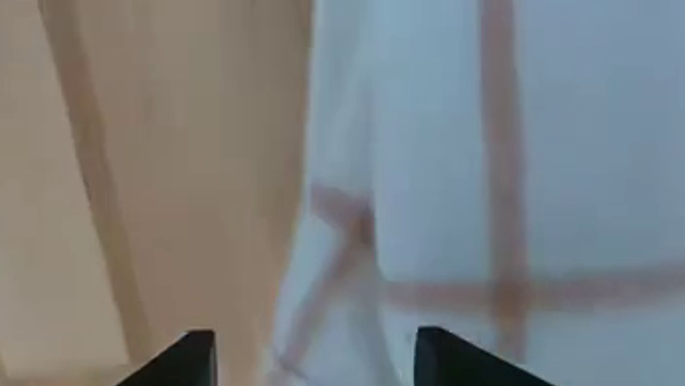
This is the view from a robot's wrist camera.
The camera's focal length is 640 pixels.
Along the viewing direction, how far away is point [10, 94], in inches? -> Roughly 6.8in.
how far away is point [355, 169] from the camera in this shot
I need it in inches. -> 6.2in or so.
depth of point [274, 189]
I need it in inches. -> I'd say 6.6in.
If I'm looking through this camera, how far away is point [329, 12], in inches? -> It's roughly 6.1in from the lens.
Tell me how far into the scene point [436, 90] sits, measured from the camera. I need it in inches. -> 5.9in, roughly.
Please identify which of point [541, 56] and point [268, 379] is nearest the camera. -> Point [541, 56] is closer.
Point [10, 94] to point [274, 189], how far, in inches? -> Estimated: 3.2in.
